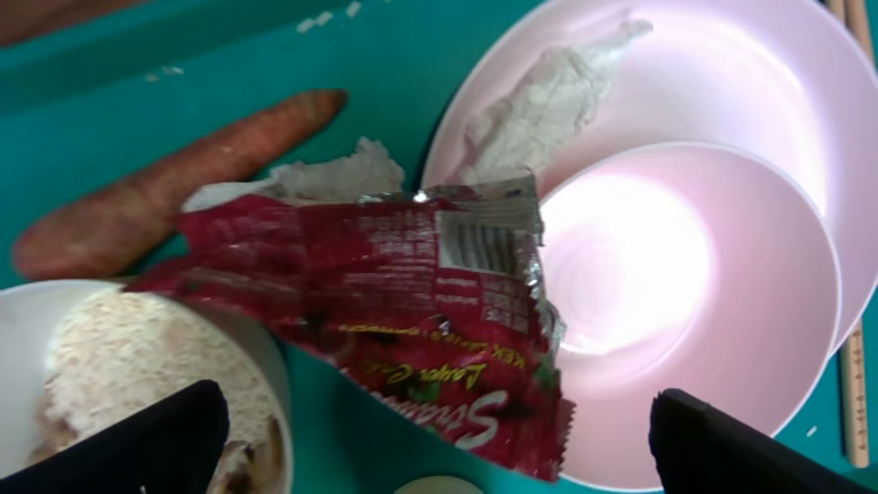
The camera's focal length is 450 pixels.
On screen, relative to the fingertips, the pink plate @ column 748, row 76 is higher.
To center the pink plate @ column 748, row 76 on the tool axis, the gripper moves 5 inches to the right and 2 inches up.
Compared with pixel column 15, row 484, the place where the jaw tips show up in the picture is higher.
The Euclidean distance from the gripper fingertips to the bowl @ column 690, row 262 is 6 inches.
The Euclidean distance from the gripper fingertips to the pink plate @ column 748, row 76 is 7 inches.
